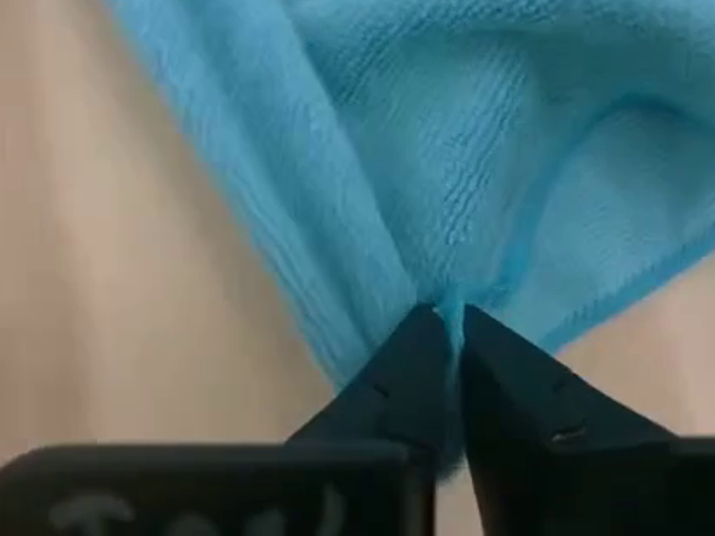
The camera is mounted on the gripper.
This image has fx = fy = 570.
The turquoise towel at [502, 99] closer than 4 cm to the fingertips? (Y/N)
N

